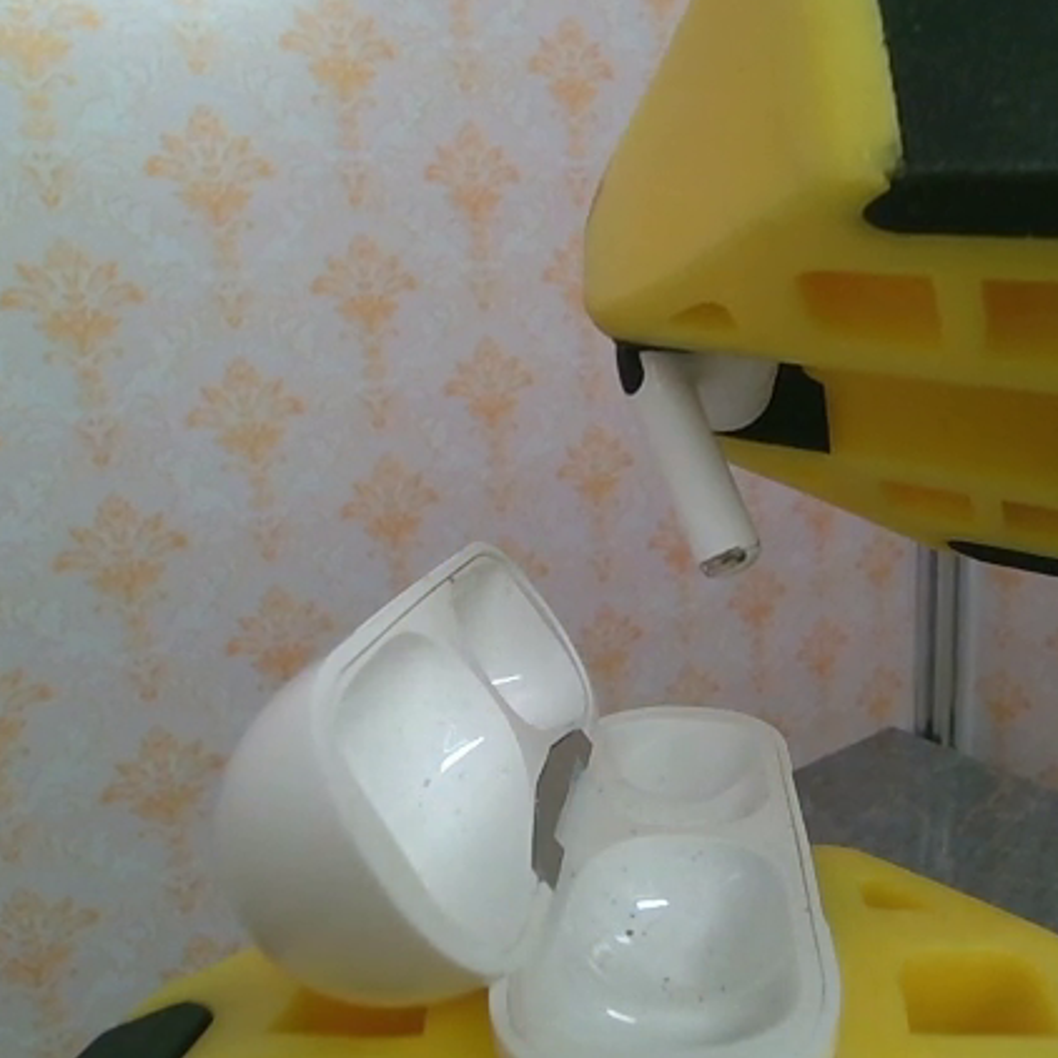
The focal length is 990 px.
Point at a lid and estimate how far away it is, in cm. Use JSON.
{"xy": [377, 801], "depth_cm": 5.7}
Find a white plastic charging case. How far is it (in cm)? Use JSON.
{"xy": [665, 989], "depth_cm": 6.1}
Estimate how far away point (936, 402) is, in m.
0.102
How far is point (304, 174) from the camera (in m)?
0.513
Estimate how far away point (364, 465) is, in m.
0.559
